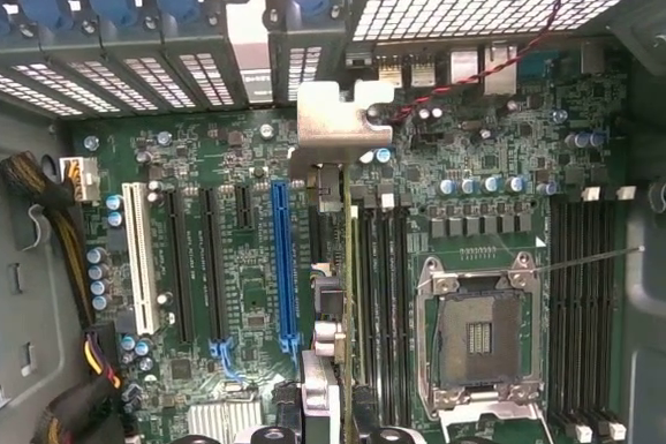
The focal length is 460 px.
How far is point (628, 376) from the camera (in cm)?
27.6
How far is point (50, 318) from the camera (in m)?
0.236
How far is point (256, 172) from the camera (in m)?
0.258
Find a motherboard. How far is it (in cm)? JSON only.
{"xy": [213, 247], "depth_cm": 25.8}
